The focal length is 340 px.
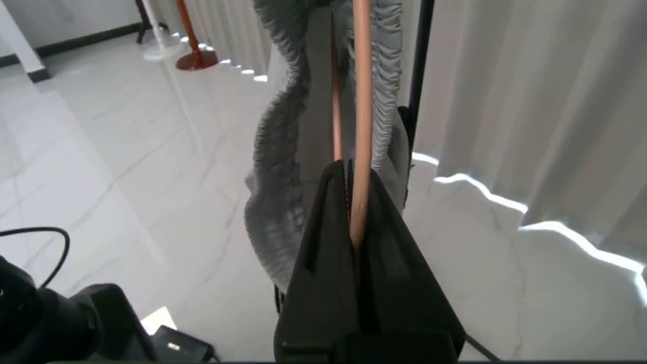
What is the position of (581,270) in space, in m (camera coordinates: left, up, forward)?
(-0.919, -0.317, 1.185)

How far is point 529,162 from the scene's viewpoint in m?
1.284

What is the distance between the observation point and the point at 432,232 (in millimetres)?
1379

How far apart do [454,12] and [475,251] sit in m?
0.893

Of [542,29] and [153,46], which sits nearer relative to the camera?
[542,29]

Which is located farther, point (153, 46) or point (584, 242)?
point (153, 46)

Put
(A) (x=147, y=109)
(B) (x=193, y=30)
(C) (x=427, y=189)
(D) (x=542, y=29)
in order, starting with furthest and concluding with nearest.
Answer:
(B) (x=193, y=30)
(A) (x=147, y=109)
(C) (x=427, y=189)
(D) (x=542, y=29)

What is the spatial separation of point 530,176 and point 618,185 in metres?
0.273

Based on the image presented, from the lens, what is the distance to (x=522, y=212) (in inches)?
54.26

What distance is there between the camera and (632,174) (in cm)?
103.5

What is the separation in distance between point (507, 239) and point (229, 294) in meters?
1.086

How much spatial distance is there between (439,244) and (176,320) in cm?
101.4

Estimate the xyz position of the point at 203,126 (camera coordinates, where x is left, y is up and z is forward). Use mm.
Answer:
(749, 350, 2073)

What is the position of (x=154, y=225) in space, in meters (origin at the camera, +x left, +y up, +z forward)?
(0.761, -0.195, 1.482)

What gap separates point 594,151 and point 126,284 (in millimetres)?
1723

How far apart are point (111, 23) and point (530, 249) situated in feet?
13.864

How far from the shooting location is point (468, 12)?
1145 millimetres

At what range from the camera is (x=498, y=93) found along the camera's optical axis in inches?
49.49

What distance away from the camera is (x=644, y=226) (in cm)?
108.3

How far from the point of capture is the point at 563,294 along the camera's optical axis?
3.712ft

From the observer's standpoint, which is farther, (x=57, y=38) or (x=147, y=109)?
(x=57, y=38)

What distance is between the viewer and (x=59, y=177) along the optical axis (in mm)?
1766

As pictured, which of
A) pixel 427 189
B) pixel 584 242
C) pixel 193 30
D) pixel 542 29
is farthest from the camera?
pixel 193 30
